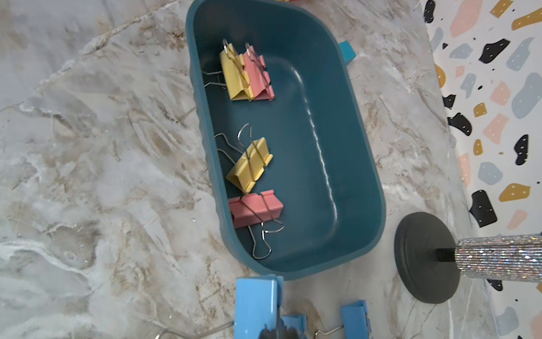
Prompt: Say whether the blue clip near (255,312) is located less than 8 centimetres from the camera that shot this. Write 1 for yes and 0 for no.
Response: 0

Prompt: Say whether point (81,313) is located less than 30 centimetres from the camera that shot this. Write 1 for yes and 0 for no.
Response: 1

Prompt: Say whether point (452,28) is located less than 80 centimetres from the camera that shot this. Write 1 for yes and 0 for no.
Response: 1

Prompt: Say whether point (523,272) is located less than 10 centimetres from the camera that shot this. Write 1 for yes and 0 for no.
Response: 0

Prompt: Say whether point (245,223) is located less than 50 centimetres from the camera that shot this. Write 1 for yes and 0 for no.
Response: 1

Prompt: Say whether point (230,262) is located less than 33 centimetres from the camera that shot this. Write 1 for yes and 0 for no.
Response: 1

